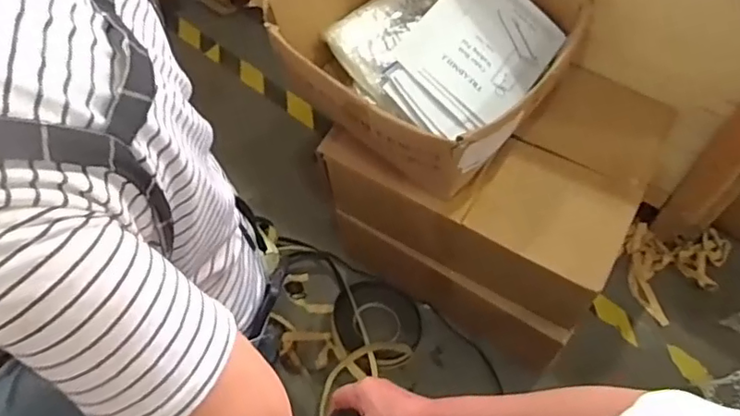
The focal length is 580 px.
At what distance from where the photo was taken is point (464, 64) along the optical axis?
0.795 metres

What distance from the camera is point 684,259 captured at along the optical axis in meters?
1.123

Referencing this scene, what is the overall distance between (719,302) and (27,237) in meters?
1.139

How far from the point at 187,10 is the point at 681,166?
1300mm

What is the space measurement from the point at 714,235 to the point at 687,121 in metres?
0.367

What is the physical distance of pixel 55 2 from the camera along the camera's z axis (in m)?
0.328

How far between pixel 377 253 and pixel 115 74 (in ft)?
2.774

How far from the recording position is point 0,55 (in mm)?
291

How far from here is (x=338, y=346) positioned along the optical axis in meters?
1.033

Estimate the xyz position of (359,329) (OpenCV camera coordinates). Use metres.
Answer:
(-0.016, 0.214, 1.043)

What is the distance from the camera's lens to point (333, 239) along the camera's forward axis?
118.3 centimetres

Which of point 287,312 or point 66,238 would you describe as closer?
point 66,238

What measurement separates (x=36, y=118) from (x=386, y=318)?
82.9 cm

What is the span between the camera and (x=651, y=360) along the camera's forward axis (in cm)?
103.5

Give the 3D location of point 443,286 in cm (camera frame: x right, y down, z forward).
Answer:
(12.6, 13.1, 98.0)

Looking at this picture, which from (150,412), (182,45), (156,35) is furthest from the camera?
(182,45)

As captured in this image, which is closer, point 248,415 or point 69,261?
point 69,261

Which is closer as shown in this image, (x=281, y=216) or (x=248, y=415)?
(x=248, y=415)

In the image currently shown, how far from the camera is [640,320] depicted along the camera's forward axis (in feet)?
3.501

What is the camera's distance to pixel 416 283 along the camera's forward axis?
109.1 centimetres

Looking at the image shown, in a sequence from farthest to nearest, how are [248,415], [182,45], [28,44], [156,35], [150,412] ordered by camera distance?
[182,45]
[156,35]
[248,415]
[150,412]
[28,44]

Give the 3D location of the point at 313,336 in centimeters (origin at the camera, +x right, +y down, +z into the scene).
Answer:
(-9.8, 22.8, 105.0)

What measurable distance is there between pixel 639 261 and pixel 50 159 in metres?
1.074
